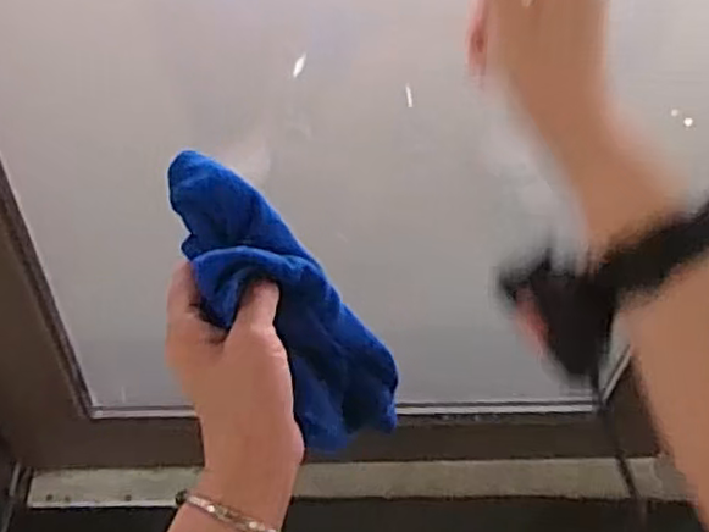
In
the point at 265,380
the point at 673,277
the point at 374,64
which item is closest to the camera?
the point at 673,277

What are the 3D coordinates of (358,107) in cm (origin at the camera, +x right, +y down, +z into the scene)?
(0.5, -22.4, 119.5)

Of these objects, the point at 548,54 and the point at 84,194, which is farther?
the point at 84,194

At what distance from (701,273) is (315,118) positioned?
2.847 feet

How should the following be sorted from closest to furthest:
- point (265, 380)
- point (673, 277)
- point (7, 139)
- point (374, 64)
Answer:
1. point (673, 277)
2. point (265, 380)
3. point (7, 139)
4. point (374, 64)

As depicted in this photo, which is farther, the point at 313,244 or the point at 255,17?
the point at 313,244

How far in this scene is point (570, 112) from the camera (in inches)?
15.53

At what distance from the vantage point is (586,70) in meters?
0.392

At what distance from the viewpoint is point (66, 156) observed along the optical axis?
94.9cm

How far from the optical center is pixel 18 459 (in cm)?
100.0

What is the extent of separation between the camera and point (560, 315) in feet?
1.318

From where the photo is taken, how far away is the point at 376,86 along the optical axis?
3.900ft

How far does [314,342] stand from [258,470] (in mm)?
81

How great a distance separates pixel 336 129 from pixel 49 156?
414 millimetres

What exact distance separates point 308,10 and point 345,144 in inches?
7.70

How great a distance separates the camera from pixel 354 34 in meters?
1.151

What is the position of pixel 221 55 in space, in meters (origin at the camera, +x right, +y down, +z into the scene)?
(-0.161, -0.255, 1.020)

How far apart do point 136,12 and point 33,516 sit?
58.0cm

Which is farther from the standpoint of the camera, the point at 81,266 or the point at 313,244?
the point at 313,244

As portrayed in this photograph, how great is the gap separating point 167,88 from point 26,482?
1.604 ft

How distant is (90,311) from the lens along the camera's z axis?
0.992m

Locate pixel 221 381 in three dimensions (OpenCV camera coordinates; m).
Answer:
(-0.066, 0.057, 0.418)

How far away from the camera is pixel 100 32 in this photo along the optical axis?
0.927 m
